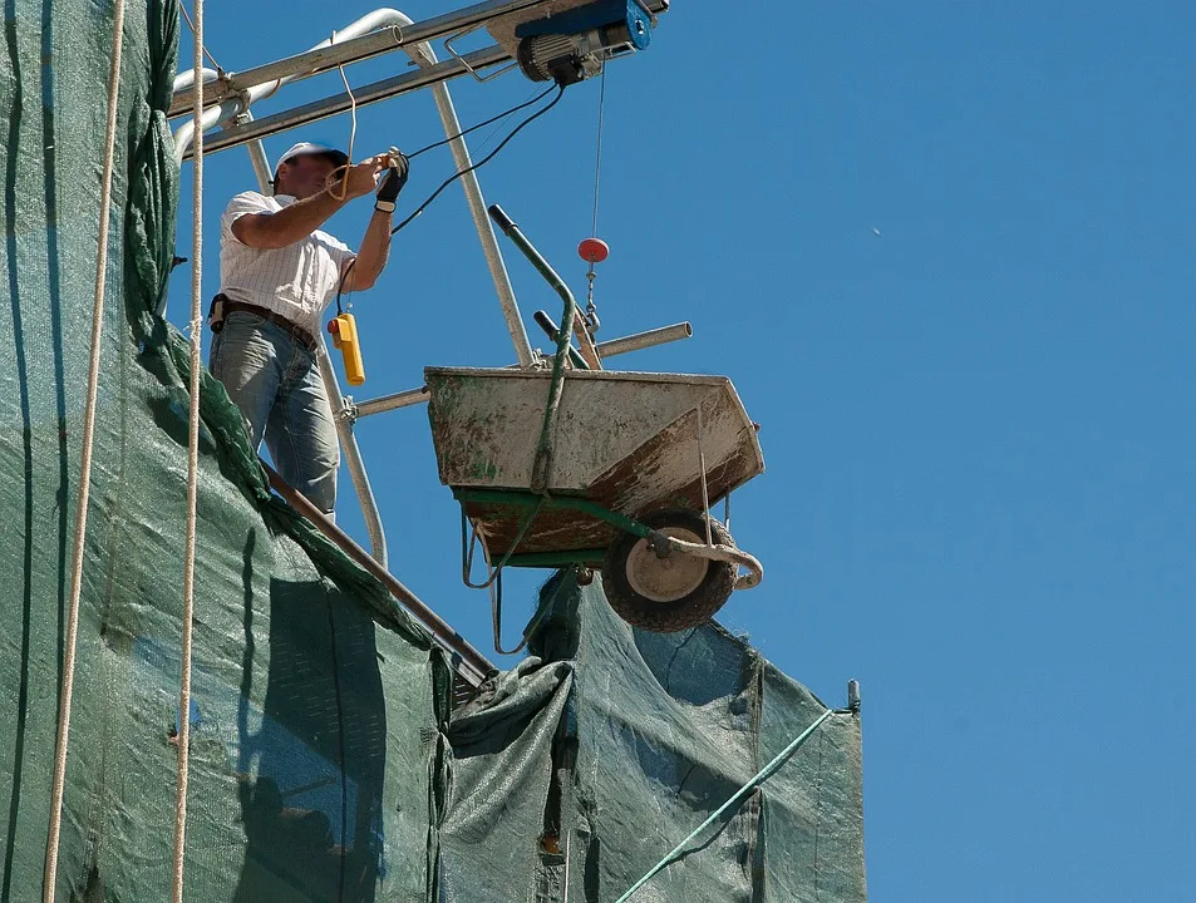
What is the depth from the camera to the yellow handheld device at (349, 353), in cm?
1440.6
